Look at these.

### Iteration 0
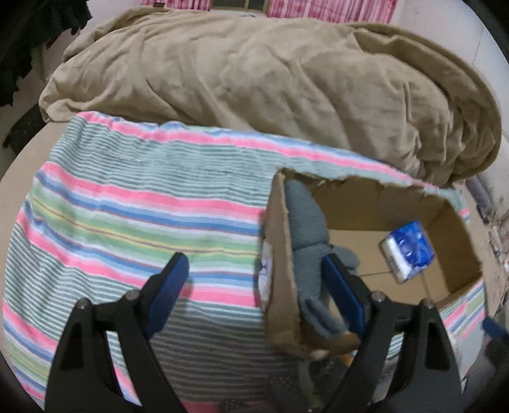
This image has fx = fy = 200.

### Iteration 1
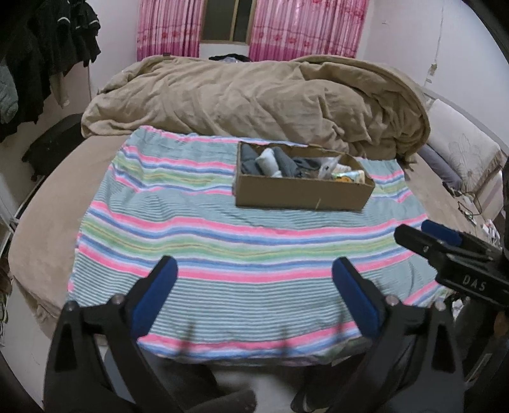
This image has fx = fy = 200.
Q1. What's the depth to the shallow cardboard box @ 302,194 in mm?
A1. around 314 millimeters

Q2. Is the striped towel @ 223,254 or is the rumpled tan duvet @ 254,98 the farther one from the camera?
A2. the rumpled tan duvet

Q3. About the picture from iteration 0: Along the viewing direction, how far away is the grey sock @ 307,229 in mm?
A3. around 114 millimeters

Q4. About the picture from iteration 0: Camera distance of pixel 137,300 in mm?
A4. around 65 millimeters

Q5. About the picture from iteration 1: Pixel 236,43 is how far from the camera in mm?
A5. around 2016 millimeters

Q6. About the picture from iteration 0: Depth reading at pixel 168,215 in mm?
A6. around 169 millimeters

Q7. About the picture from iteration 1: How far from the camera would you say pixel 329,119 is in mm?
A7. around 487 millimeters

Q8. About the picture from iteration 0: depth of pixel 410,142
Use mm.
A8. around 233 millimeters

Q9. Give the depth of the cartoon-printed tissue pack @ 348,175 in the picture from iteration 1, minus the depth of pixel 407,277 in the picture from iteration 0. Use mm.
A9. 169 millimeters

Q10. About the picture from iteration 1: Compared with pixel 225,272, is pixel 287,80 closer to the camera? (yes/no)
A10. no

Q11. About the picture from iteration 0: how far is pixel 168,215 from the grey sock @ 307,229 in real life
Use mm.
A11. around 124 millimeters

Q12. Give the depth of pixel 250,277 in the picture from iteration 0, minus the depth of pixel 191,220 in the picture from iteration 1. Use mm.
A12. -125 millimeters

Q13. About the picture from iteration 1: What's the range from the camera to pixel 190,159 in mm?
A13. around 401 millimeters

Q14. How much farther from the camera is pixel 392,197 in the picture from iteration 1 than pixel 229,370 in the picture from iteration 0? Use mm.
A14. 363 millimeters

